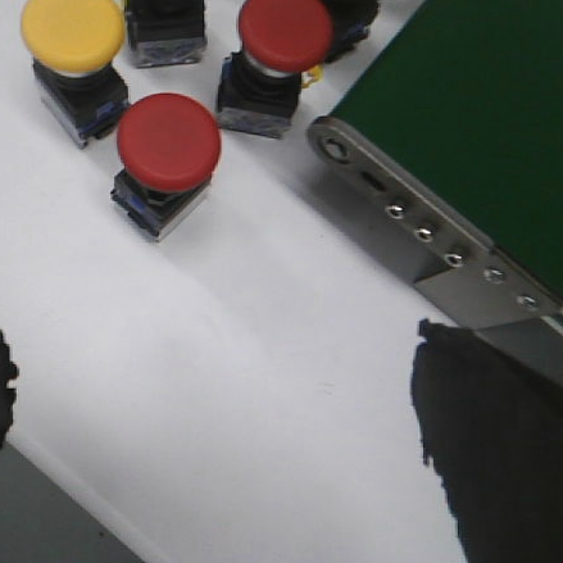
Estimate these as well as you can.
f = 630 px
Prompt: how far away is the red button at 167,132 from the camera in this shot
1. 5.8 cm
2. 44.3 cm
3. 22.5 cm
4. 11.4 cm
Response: 3

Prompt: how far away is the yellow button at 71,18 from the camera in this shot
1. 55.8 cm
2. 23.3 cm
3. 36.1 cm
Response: 2

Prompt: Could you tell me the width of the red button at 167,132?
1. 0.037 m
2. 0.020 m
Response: 1

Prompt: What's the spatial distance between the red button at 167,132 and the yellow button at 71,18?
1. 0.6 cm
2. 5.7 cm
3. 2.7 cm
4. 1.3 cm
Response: 2

